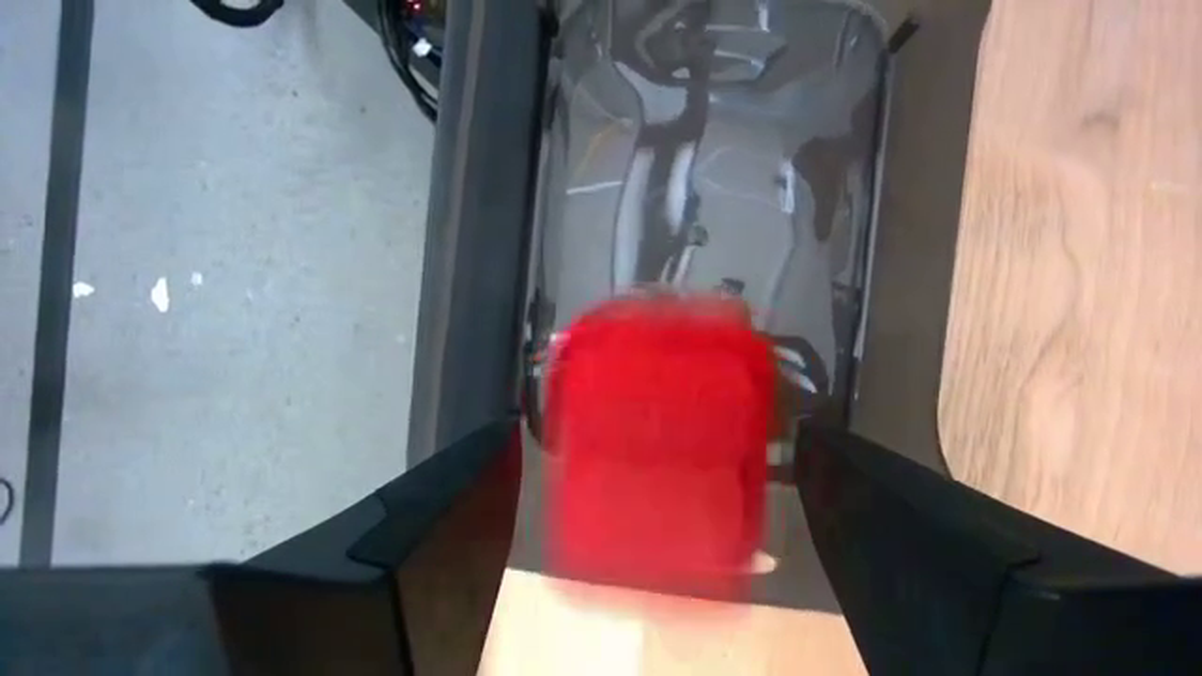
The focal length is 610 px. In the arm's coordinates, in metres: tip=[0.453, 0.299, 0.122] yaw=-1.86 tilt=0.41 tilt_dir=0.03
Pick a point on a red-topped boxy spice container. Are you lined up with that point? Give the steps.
Red-topped boxy spice container: pixel (662, 447)
Going straight down, the gripper lands at: (668, 431)
Gap right in the image ≈ -0.001 m
Gap up in the image ≈ -0.003 m
Image right, in the arm's axes = (cos(yaw), sin(yaw)) = (cos(-1.86), sin(-1.86)) = (-0.285, -0.958)
Image up, in the arm's axes = (-sin(yaw), cos(yaw)) = (0.958, -0.285)
Move = gap right * image right + gap up * image up = -0.001 * (-0.285, -0.958) + (-0.003) * (0.958, -0.285) = (-0.003, 0.002) m
New position = tip + move = (0.453, 0.299) + (-0.003, 0.002) = (0.450, 0.301) m
Length of the move = sqrt((-0.003)^2 + 0.002^2) = 0.004 m
Lined up (within 0.02 m)? 0.004 < 0.02, so yes
